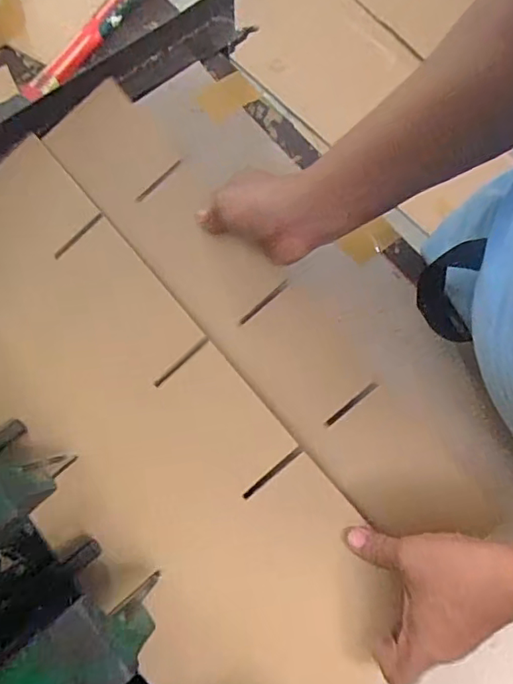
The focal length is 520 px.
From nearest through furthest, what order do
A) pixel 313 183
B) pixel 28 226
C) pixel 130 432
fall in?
pixel 313 183 < pixel 28 226 < pixel 130 432

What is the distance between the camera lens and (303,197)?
443 millimetres

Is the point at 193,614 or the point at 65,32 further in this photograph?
the point at 65,32

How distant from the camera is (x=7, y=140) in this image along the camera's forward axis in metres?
0.539

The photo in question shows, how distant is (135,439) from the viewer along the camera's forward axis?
0.690 meters

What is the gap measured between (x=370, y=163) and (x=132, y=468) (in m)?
0.476

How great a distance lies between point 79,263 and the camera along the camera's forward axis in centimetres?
67.3

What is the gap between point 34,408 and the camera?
0.692 m

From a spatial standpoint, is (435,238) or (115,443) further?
(115,443)

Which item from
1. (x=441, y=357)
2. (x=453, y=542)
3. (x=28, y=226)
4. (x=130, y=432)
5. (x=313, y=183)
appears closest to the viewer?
(x=453, y=542)

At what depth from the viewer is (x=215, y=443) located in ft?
2.348

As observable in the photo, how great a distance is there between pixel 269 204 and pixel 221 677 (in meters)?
0.417

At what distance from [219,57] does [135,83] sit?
0.126 metres

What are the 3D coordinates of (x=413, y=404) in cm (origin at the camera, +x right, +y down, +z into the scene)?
(15.9, 6.3, 53.8)

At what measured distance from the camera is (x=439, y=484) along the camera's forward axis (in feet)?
1.696

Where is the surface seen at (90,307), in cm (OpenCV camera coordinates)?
(-22.4, -4.8, 70.1)

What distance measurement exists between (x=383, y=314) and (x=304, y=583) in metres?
0.284

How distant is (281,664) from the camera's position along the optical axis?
1.562 ft

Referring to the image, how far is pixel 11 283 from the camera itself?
653 millimetres

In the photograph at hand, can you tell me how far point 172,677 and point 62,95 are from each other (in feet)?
1.885

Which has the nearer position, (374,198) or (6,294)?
(374,198)

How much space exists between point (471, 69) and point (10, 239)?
1.711 ft

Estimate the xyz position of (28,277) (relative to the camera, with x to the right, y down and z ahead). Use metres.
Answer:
(-0.291, -0.083, 0.660)
